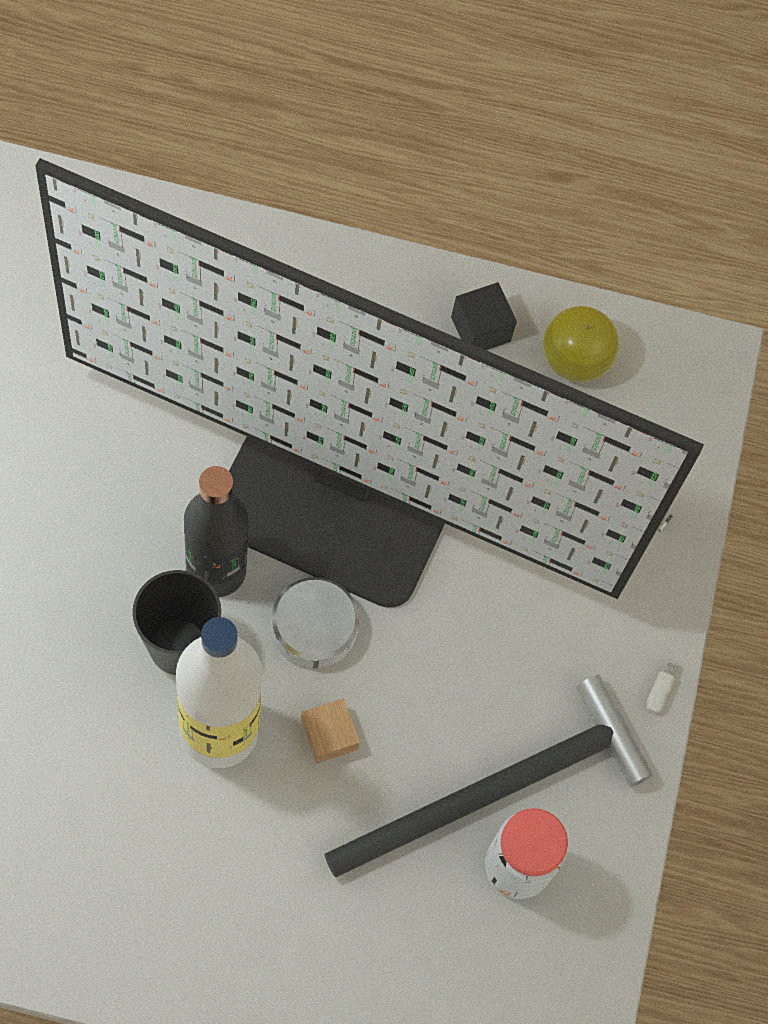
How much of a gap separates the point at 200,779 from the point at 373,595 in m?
0.249

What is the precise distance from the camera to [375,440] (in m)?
1.873

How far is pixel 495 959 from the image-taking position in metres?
1.902

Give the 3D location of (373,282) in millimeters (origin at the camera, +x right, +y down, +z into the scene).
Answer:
(-11, -242, 2149)

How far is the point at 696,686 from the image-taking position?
2014mm

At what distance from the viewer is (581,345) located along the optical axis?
2.063 meters

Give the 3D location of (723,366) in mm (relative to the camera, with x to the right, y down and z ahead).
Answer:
(358, -153, 2145)

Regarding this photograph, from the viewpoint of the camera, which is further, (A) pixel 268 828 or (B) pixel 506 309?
(B) pixel 506 309

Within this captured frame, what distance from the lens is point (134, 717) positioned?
1960 millimetres

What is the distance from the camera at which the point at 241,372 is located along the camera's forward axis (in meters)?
1.866

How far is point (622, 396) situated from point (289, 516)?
375 millimetres

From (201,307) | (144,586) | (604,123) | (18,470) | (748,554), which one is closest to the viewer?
(201,307)

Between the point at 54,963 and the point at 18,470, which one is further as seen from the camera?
the point at 18,470

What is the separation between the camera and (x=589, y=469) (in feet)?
5.700

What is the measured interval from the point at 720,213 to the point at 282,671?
136.2 cm

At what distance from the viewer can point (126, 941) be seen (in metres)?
1.882

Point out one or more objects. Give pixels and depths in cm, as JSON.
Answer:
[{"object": "bottle", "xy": [219, 696], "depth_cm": 175.6}, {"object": "monitor", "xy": [353, 407], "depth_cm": 183.0}]

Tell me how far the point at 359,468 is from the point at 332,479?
8.6 cm
